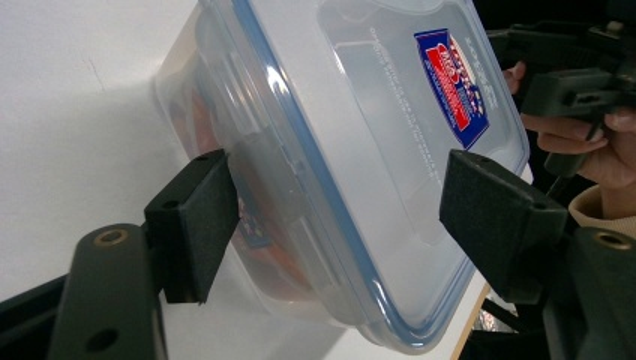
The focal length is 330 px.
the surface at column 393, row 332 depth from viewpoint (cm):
8
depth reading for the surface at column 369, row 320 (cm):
8
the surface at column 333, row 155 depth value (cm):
8
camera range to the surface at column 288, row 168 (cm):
7
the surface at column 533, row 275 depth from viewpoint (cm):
6
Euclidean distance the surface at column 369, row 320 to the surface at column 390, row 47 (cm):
8
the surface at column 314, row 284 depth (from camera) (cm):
8
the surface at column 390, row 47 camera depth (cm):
10
